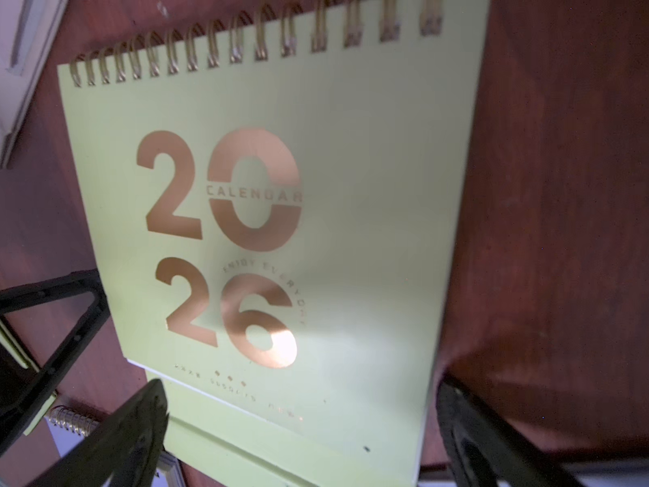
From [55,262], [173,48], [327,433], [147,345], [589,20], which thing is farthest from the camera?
[55,262]

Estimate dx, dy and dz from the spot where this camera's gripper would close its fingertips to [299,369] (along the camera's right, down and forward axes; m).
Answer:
(-0.004, -0.001, 0.017)

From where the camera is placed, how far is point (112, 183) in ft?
0.38

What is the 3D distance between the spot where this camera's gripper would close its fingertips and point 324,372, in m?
0.01

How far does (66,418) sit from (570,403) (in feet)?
1.07

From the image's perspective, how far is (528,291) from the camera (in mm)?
84

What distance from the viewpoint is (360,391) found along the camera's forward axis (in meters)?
0.11

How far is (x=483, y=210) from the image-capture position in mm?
81

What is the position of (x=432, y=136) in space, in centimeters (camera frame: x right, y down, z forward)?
(2.8, -2.7, 7.4)

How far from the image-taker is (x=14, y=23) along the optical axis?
102 millimetres

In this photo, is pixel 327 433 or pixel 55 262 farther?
pixel 55 262

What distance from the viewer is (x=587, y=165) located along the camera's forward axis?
72 millimetres

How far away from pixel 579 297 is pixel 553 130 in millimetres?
43

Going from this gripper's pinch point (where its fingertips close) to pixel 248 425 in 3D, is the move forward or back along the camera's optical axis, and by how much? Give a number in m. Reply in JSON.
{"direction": "forward", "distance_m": 0.042}

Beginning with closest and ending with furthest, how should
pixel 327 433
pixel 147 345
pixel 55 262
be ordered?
pixel 327 433 → pixel 147 345 → pixel 55 262

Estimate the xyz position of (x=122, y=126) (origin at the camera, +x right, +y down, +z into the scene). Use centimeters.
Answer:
(-8.3, -4.4, 10.5)

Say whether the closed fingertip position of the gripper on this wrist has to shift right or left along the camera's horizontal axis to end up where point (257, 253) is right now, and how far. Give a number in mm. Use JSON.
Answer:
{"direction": "left", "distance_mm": 19}

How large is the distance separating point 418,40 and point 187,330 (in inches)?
5.51

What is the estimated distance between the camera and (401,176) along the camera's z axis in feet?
0.26

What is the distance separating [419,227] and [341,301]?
0.04 metres

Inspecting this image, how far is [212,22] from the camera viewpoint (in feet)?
0.28

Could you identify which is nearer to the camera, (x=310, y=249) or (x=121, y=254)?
(x=310, y=249)

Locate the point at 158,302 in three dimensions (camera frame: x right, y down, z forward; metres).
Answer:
(-0.083, 0.028, 0.131)

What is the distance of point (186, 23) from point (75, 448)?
0.398 ft

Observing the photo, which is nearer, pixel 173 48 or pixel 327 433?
pixel 173 48

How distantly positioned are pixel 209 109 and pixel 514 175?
0.09 metres

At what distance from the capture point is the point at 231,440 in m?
0.15
